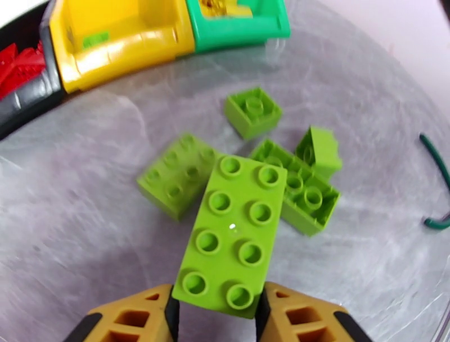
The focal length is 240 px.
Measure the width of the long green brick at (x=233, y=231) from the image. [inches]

About 1.2 inches.

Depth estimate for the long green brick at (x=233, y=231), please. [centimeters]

About 8.6 centimeters.

